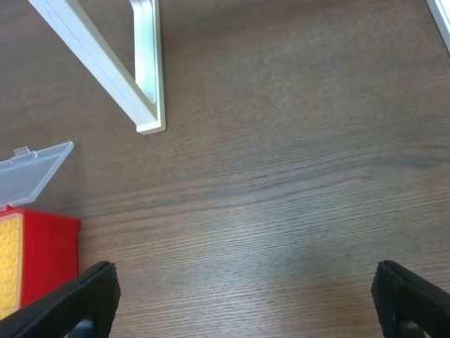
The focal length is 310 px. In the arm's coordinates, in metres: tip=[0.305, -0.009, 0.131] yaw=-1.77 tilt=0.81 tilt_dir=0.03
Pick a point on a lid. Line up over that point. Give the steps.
Lid: pixel (4, 184)
Where the gripper would land: (289, 265)
Offset right in the image ~ -0.295 m
Offset up in the image ~ 0.072 m
Image right, in the arm's axes = (cos(yaw), sin(yaw)) = (cos(-1.77), sin(-1.77)) = (-0.198, -0.980)
Image up, in the arm's axes = (-sin(yaw), cos(yaw)) = (0.980, -0.198)
Move = offset right * image right + offset up * image up = -0.295 * (-0.198, -0.980) + 0.072 * (0.980, -0.198) = (0.129, 0.275) m
New position = tip + move = (0.305, -0.009) + (0.129, 0.275) = (0.434, 0.266) m
Distance to move = sqrt(0.129**2 + 0.275**2) = 0.304 m
Lined up before moving (within 0.02 m)? 0.304 >= 0.02, so no
